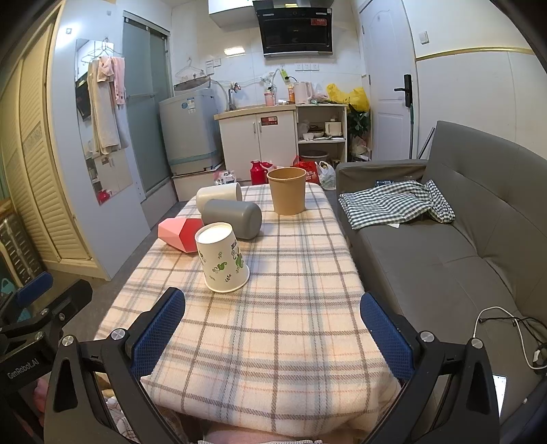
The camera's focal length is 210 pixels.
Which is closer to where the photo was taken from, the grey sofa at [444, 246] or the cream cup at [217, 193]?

cream cup

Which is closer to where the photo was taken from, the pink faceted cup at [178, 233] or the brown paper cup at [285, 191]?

pink faceted cup

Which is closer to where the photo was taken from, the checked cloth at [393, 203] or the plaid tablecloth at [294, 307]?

plaid tablecloth

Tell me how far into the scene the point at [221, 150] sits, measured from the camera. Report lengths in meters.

2.050

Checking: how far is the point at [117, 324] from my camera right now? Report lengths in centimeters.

22.9

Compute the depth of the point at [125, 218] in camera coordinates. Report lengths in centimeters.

125.6

